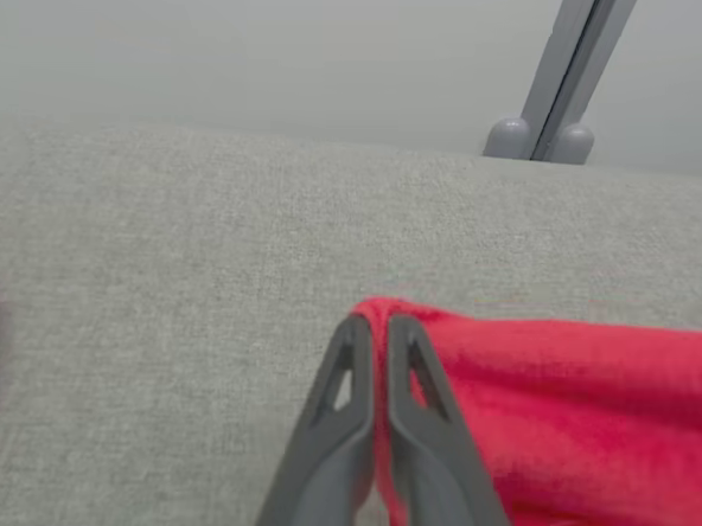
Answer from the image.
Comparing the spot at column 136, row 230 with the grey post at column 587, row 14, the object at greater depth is the grey post at column 587, row 14.
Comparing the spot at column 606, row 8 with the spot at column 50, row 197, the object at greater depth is the spot at column 606, row 8.
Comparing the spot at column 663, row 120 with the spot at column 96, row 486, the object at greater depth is the spot at column 663, row 120.
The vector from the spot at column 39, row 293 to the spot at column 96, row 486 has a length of 3.0 in.
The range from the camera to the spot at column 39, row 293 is 7.7 in.
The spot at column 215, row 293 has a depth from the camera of 7.9 in.
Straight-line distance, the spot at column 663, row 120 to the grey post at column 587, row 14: 5.8 in.
